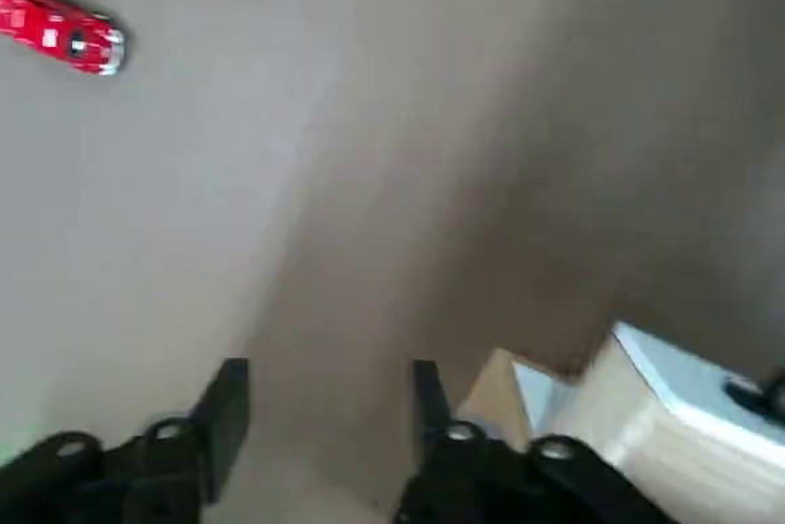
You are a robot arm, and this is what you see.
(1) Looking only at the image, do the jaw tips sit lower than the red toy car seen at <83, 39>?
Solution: yes
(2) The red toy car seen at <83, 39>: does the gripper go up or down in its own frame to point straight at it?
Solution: up
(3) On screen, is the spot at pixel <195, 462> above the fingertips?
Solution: no
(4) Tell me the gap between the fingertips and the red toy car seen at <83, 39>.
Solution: roughly 14.8 inches
